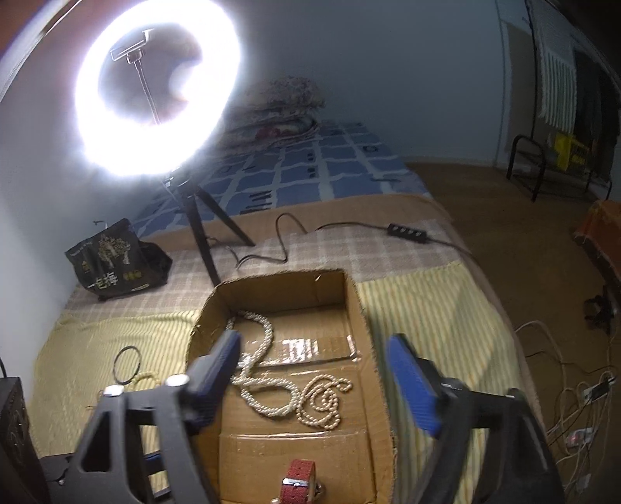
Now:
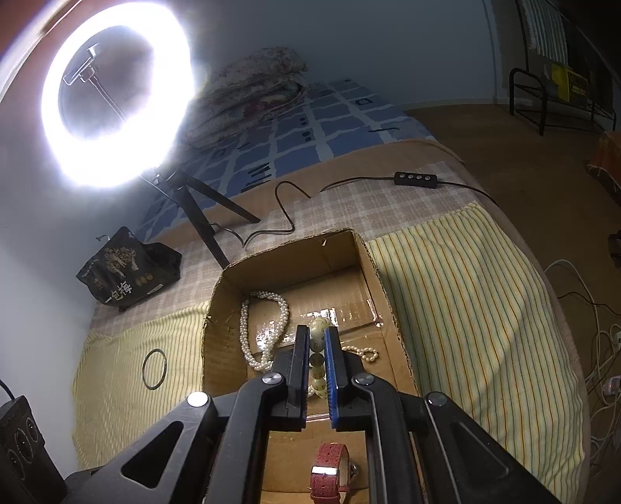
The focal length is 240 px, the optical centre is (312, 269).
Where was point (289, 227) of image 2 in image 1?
[283, 257]
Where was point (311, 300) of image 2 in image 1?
[295, 328]
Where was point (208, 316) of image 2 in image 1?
[197, 325]
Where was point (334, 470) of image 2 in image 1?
[305, 483]
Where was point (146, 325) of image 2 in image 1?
[125, 320]
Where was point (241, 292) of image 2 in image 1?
[230, 309]
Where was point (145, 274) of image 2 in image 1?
[135, 270]
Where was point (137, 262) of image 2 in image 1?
[130, 256]
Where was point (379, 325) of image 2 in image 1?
[355, 359]
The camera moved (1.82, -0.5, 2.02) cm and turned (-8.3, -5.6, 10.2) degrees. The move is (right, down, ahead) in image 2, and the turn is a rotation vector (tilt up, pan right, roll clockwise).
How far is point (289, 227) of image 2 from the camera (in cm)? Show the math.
In image 1: (283, 257)
Lens distortion: small
With the camera's turn undone = (283, 257) rotated by (8.3, 5.6, -10.2) degrees = (301, 225)
Parallax in x = 301 - 289 = 12 px
Pixels from centre = 301 - 312 = -11 px
Depth = (focal length · move right - pixels from centre · move ahead) / parallax = (240 · 1.82 - (-11) · 2.02) / 12 = (436.8 - (-22.22)) / 12 = 459.02 / 12 = 38.3 cm
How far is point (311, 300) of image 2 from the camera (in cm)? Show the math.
In image 1: (295, 328)
Lens distortion: small
With the camera's turn undone = (295, 328) rotated by (8.3, 5.6, -10.2) degrees = (326, 292)
Parallax in x = 326 - 311 = 15 px
Pixels from centre = 326 - 312 = 14 px
Depth = (focal length · move right - pixels from centre · move ahead) / parallax = (240 · 1.82 - 14 · 2.02) / 15 = (436.8 - 28.28) / 15 = 408.52 / 15 = 27.2 cm
